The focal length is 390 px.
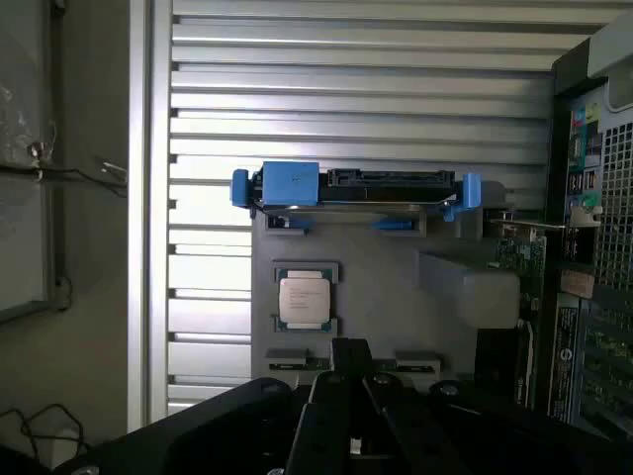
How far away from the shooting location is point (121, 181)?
1.12 m

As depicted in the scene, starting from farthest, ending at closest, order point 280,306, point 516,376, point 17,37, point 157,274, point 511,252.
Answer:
1. point 17,37
2. point 157,274
3. point 280,306
4. point 511,252
5. point 516,376

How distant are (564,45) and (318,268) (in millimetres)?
283

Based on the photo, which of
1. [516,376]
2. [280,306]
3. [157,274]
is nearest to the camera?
[516,376]

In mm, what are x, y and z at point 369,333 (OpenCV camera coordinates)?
(47, 79, 337)

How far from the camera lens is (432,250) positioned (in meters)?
0.33

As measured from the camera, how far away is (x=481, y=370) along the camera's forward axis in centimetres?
30.7

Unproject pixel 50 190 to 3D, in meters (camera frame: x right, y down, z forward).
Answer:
(-0.768, -0.150, 1.118)

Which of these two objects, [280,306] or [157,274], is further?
[157,274]

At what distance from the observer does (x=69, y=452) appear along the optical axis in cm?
119.4

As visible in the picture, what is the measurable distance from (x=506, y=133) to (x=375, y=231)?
0.14m

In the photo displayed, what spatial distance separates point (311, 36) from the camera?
0.34 meters

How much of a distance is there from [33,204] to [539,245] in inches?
48.51

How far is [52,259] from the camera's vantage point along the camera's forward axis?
1112mm

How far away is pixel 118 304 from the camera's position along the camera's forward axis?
3.823ft

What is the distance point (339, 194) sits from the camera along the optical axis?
0.610ft

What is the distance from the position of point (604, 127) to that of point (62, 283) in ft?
4.31

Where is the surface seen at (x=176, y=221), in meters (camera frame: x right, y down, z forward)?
(-0.124, -0.019, 0.347)

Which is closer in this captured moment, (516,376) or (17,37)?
(516,376)

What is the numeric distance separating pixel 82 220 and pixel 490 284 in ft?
4.08

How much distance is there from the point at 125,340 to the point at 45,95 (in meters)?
0.73

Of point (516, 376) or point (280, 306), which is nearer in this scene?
point (516, 376)

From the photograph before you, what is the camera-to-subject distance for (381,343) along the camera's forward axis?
337 mm
